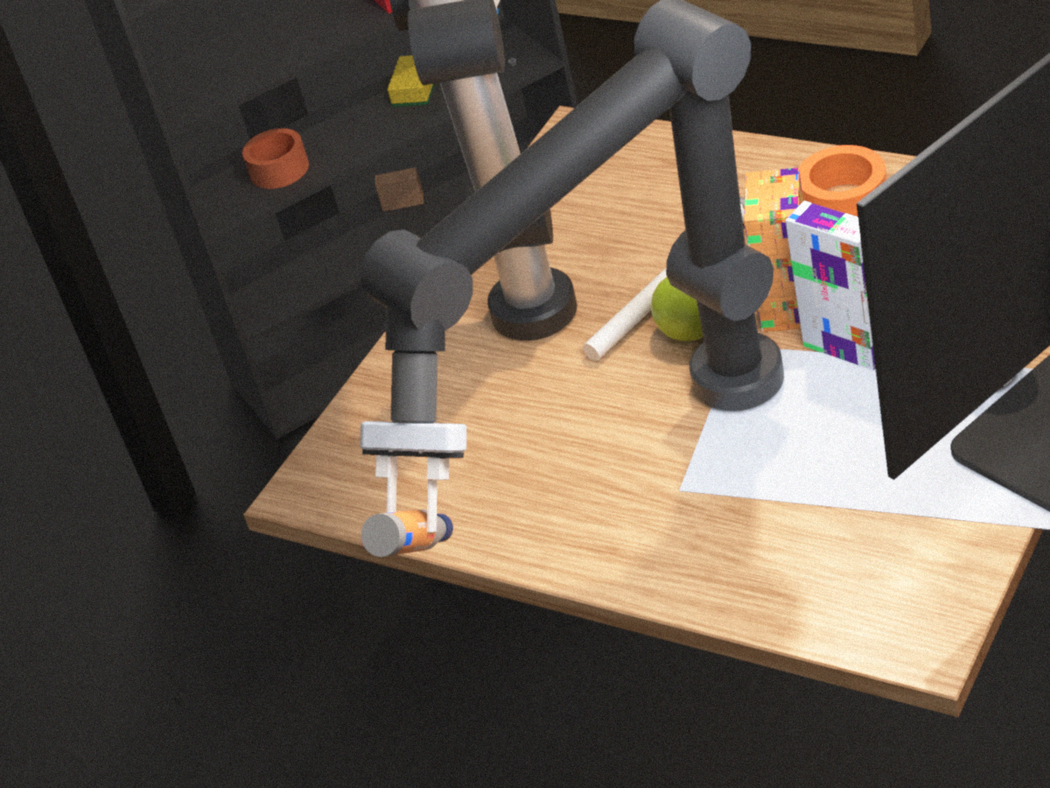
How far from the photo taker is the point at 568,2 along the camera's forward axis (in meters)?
4.52

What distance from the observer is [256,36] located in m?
3.47

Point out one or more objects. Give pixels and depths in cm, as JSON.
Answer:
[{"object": "box", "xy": [830, 283], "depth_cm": 235.8}, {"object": "bottle", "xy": [403, 532], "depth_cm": 213.3}]

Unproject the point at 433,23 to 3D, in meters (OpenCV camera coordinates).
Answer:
(-0.094, -0.381, 2.226)

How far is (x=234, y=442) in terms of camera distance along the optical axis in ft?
12.28

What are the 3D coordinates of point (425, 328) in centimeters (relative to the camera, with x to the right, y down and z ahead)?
(-9.9, -6.5, 216.4)

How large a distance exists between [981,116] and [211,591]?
1.89 m

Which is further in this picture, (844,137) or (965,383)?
(844,137)

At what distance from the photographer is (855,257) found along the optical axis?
2306mm

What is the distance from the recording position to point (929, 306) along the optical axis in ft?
6.54

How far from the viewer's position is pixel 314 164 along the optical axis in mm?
3548

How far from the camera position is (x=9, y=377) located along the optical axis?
4.00m

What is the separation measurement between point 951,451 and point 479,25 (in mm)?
664

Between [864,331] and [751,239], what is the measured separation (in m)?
0.16

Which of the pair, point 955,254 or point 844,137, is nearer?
point 955,254

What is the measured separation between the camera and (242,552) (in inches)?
139.24

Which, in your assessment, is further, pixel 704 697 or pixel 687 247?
pixel 704 697

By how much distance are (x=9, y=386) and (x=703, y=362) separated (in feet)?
6.37
